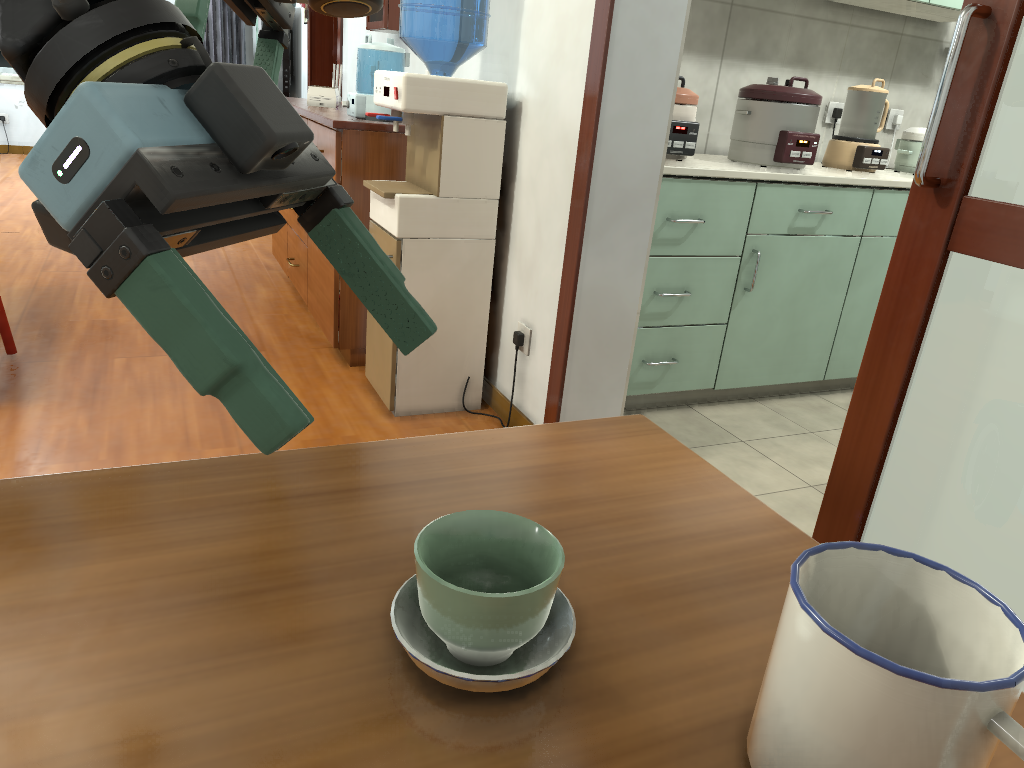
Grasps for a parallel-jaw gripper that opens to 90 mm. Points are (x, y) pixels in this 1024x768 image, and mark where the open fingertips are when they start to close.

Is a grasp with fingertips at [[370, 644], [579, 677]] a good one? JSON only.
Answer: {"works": false, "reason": "slips"}

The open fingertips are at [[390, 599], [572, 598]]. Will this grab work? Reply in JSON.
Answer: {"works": true}

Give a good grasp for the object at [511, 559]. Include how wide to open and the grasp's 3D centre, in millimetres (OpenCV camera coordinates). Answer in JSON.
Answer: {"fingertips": [[386, 601], [580, 621]], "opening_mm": 87, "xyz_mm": [-13, 101, 337]}

